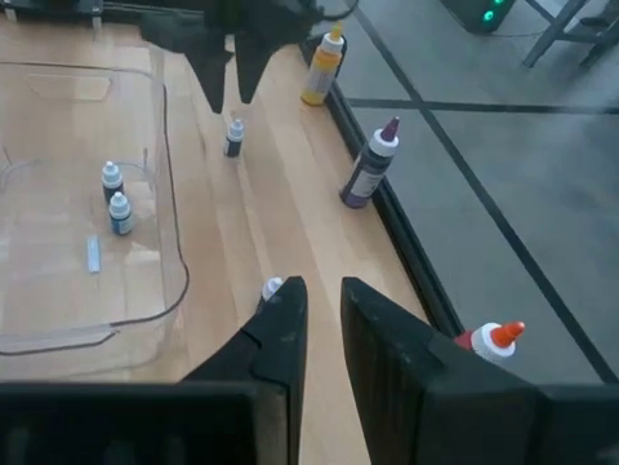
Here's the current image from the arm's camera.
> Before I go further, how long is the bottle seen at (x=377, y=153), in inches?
4.5 inches
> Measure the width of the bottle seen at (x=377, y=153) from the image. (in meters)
0.035 meters
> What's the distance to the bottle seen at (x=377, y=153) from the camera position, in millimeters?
440 millimeters
